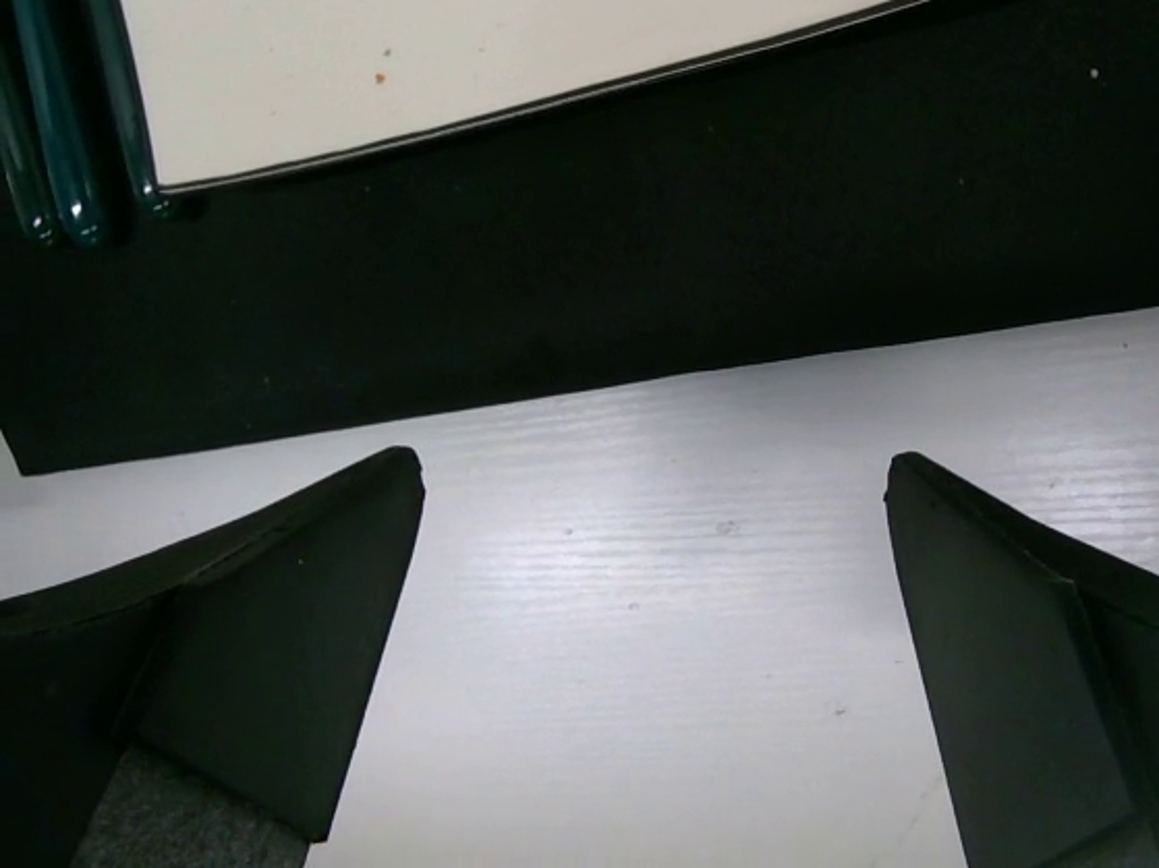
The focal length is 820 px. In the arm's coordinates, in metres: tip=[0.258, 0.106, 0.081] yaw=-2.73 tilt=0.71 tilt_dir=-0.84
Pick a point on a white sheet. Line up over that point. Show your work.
White sheet: at (316, 17)
Going straight down, the gripper lands at: (728, 387)
Error right in the image: about -0.098 m
Error up in the image: about 0.092 m
Image right, in the arm's axes = (cos(yaw), sin(yaw)) = (cos(-2.73), sin(-2.73)) = (-0.916, -0.400)
Image up, in the arm's axes = (-sin(yaw), cos(yaw)) = (0.400, -0.916)
Move = error right * image right + error up * image up = -0.098 * (-0.916, -0.400) + 0.092 * (0.400, -0.916) = (0.127, -0.045) m
Goal = tip + move = (0.258, 0.106) + (0.127, -0.045) = (0.385, 0.061) m
Distance to move = sqrt(0.127^2 + (-0.045)^2) = 0.135 m
Lined up already (within 0.02 m)? 0.135 >= 0.02, so no
